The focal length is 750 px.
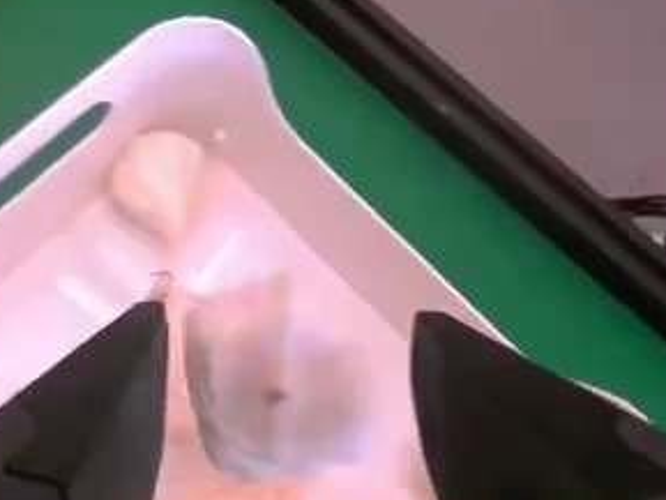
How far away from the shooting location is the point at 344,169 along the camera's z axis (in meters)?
0.301

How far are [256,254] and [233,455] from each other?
7.2cm

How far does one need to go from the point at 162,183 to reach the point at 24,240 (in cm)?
5.1

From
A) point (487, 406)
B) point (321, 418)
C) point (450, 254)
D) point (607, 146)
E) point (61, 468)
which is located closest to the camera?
point (61, 468)

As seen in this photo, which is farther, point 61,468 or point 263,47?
point 263,47

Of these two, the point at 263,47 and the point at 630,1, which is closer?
the point at 263,47

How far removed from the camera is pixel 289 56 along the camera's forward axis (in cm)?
30.7

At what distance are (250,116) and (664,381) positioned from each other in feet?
0.641

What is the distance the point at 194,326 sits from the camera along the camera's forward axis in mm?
265

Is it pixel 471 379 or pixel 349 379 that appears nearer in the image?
pixel 471 379

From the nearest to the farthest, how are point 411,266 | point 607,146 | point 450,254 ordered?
point 411,266 → point 450,254 → point 607,146

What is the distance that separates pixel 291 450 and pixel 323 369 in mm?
31

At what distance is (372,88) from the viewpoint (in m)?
0.312

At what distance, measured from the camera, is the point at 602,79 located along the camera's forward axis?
55.21 inches

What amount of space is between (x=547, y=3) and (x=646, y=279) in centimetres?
122.9

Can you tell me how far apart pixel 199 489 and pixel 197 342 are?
0.161ft

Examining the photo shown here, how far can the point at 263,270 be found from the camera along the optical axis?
0.278m

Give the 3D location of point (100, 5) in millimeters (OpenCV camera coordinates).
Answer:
(-95, -100, 292)

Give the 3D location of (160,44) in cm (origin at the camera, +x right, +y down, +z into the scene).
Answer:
(-5.0, -5.9, 21.0)

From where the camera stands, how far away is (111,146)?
0.240 metres

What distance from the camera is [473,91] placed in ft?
1.002

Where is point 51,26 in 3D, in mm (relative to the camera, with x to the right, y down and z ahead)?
(-113, -90, 285)

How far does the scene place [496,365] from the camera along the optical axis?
0.090 metres
